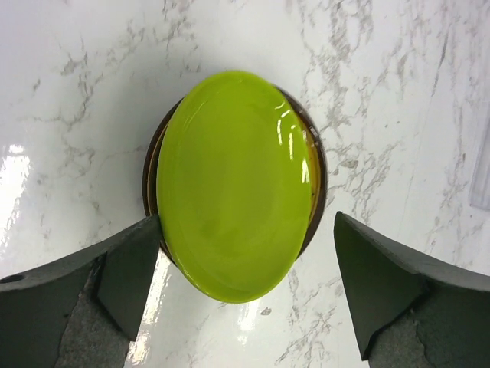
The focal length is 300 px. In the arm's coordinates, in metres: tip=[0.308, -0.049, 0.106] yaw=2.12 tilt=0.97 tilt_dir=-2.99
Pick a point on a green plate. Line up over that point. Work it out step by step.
Green plate: at (233, 187)
Spot straight below the gripper: (211, 214)
Error right in the image ≈ 0.016 m
Error up in the image ≈ 0.016 m
Image right, in the arm's axes = (cos(yaw), sin(yaw)) = (cos(2.12), sin(2.12)) = (-0.522, 0.853)
Image up, in the arm's axes = (-sin(yaw), cos(yaw)) = (-0.853, -0.522)
Move = error right × image right + error up × image up = 0.016 × (-0.522, 0.853) + 0.016 × (-0.853, -0.522) = (-0.022, 0.005) m
Goal = tip + move = (0.308, -0.049) + (-0.022, 0.005) = (0.286, -0.044) m
Length of the move = √((-0.022)² + 0.005²) = 0.023 m
Lined up to begin with (within 0.02 m)? 0.023 ≥ 0.02, so no
